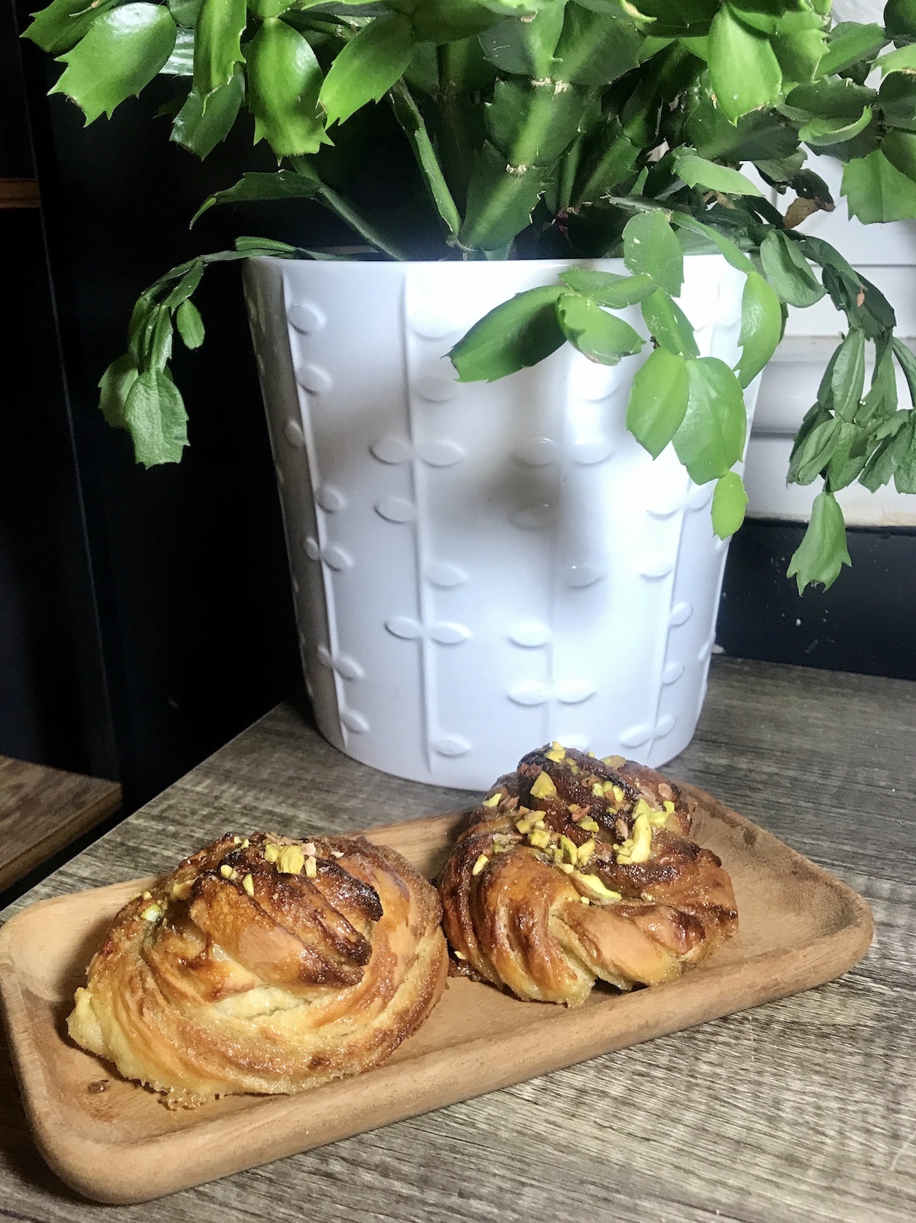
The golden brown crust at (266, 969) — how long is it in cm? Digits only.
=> 10.1
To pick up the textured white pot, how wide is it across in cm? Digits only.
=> 18.8
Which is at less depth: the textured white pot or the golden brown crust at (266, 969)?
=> golden brown crust
